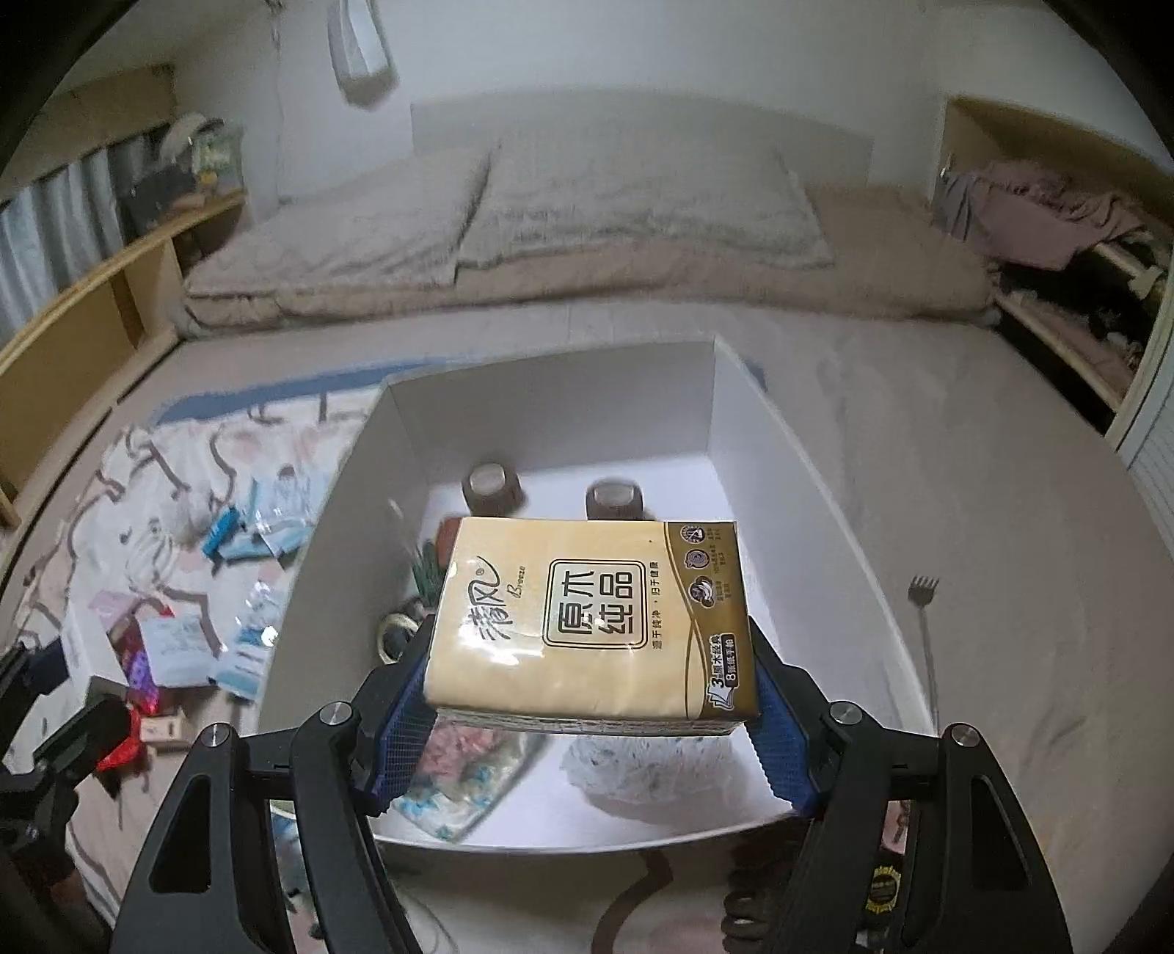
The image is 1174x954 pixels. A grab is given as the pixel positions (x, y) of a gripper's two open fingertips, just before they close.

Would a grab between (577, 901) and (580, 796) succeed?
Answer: Yes

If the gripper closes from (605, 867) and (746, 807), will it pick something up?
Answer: No

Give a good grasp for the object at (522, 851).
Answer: [[578, 817], [583, 881]]

